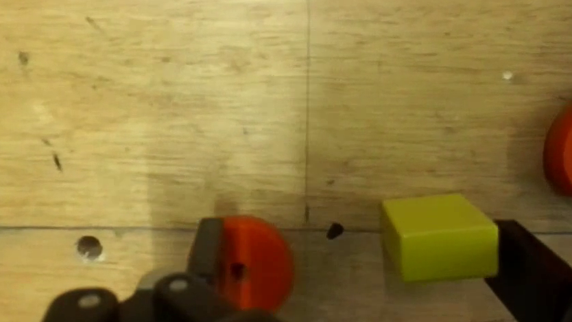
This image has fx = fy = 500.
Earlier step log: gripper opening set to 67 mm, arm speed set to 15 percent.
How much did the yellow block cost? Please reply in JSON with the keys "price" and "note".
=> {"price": null, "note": "The price can't be told from the photo."}
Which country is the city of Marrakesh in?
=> Morocco
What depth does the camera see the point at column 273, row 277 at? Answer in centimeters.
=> Roughly 17 cm.
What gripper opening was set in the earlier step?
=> 67 mm
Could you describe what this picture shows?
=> A close view of a light wooden surface with a yellow block, two round red-orange objects, one of them cut off at the right edge, and black gripper parts along the bottom.
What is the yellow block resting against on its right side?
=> A black gripper finger
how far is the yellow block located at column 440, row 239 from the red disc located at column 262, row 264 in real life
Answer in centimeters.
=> Around 6 cm, point to point.
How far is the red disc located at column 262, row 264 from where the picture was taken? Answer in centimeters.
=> 17 cm, roughly.
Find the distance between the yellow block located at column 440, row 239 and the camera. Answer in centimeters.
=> I'd estimate 14 cm.
